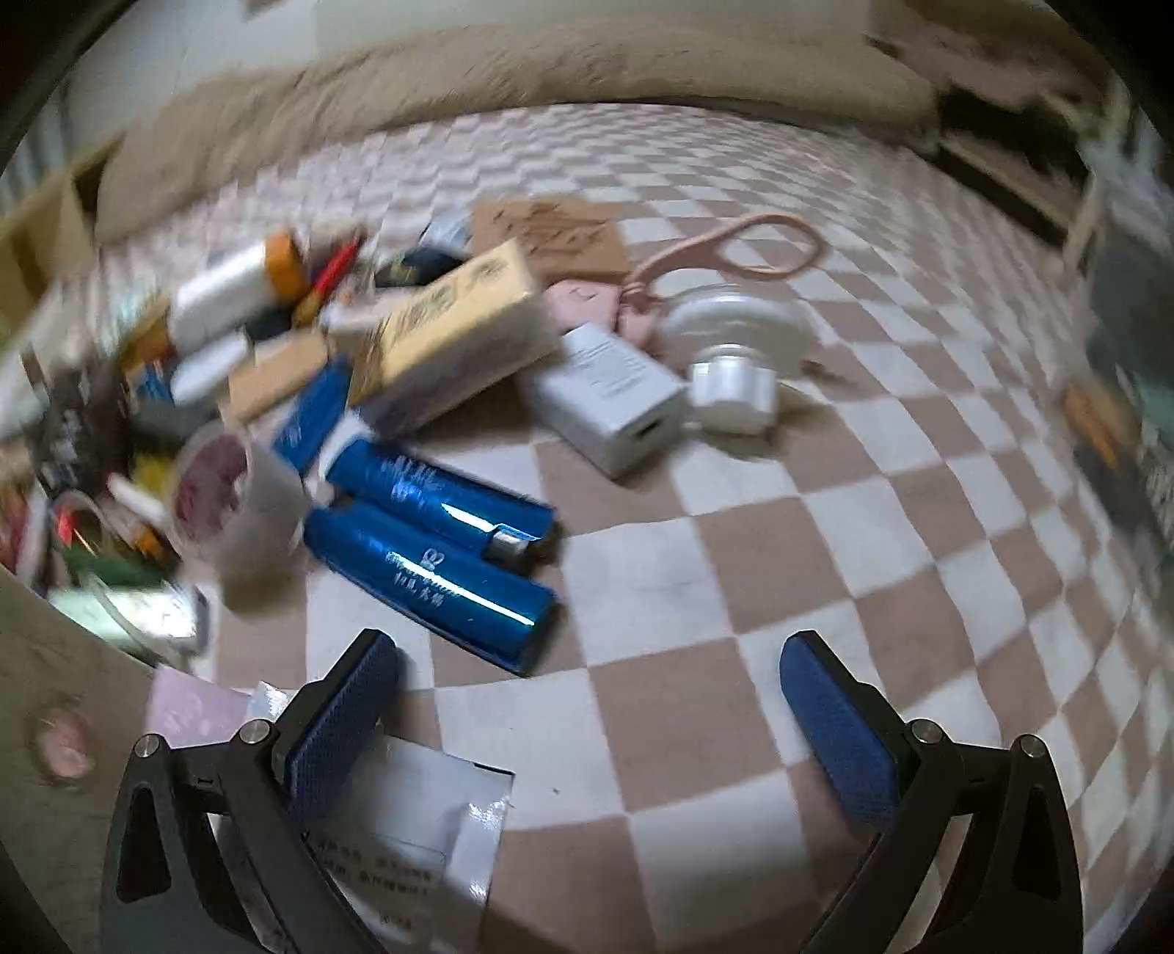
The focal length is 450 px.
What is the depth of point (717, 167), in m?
0.345
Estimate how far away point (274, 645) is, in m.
0.106
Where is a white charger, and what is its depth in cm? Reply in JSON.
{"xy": [617, 405], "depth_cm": 12.8}
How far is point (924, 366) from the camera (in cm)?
17.8
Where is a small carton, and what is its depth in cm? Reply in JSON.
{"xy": [483, 323], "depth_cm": 12.1}
